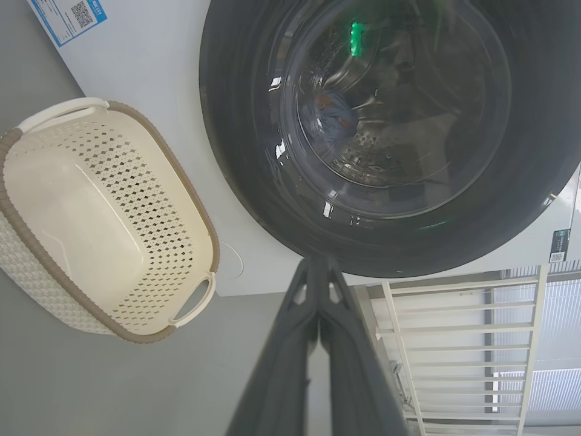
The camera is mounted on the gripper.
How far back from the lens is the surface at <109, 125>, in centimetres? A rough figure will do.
42 centimetres
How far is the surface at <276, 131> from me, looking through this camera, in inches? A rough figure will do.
16 inches
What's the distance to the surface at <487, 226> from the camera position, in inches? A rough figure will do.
15 inches
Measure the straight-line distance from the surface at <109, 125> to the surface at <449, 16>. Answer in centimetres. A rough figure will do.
46 centimetres
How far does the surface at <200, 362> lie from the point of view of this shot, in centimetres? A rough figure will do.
63 centimetres
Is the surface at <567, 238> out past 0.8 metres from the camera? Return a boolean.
false
